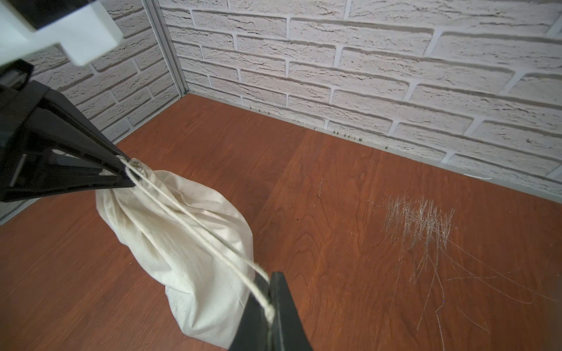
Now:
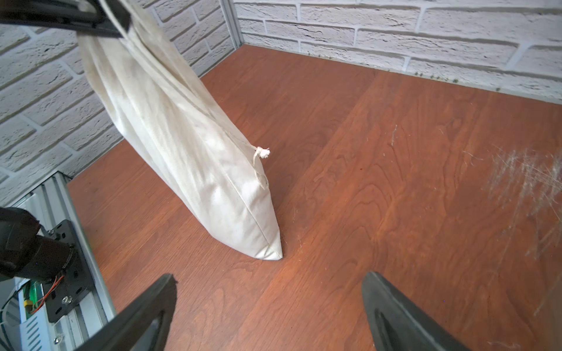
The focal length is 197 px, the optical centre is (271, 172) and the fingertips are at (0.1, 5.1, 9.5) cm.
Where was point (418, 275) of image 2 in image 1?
[344, 313]
